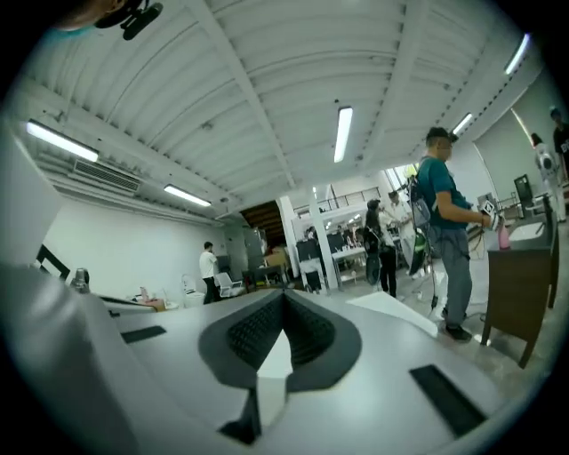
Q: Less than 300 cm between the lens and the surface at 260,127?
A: Yes.
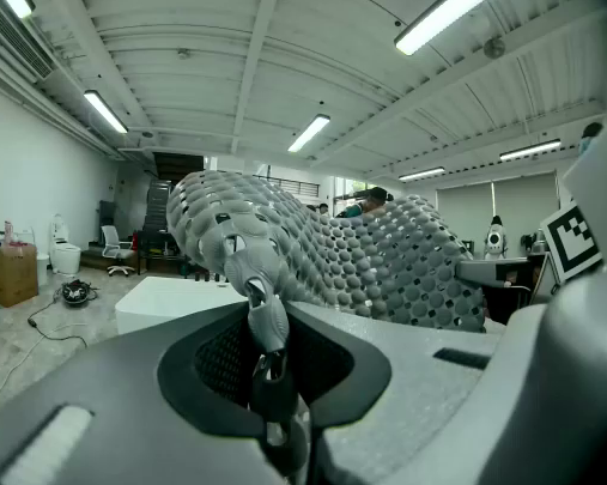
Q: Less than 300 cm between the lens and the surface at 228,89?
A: Yes.
